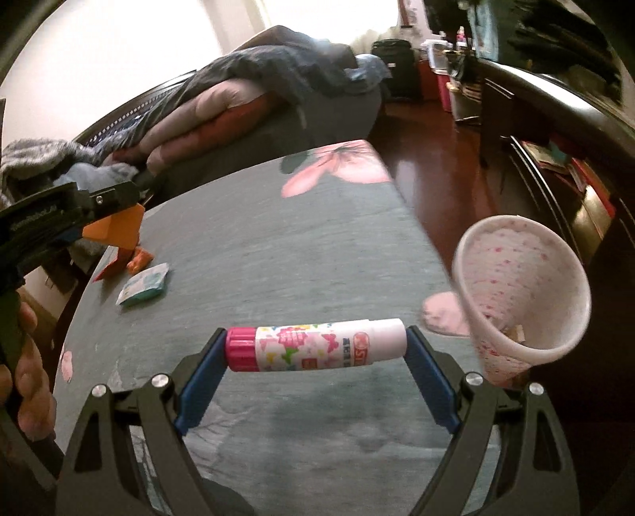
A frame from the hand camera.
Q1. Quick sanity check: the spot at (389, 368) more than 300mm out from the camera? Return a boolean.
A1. false

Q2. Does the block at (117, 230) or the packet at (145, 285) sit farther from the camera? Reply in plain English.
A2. Looks like the packet.

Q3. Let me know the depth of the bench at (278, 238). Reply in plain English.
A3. Estimated at 240mm.

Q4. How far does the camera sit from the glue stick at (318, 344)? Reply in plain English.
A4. Close to 103mm.

